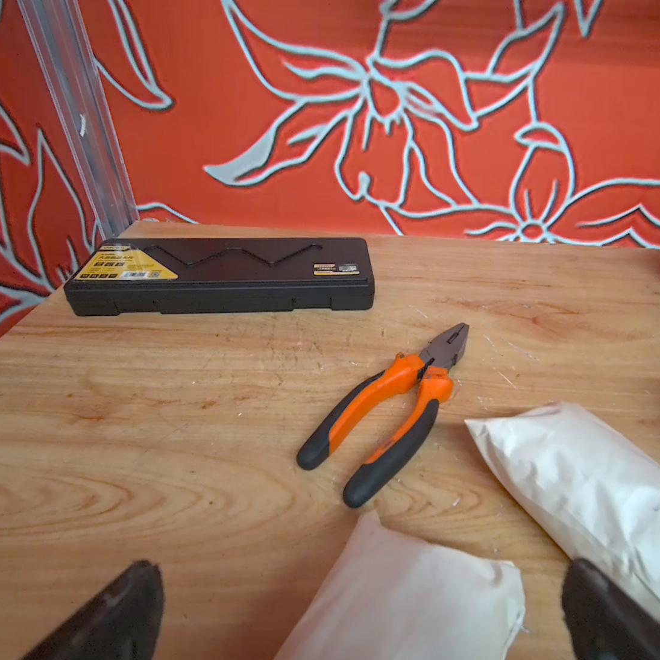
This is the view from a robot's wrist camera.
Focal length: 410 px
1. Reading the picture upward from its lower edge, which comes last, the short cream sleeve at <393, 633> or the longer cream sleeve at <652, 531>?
the longer cream sleeve
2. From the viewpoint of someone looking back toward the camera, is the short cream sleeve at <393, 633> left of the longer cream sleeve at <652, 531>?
no
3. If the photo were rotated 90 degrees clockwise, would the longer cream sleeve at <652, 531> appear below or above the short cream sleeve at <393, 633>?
below
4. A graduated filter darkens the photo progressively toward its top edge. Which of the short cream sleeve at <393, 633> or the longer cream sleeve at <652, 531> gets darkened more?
the longer cream sleeve
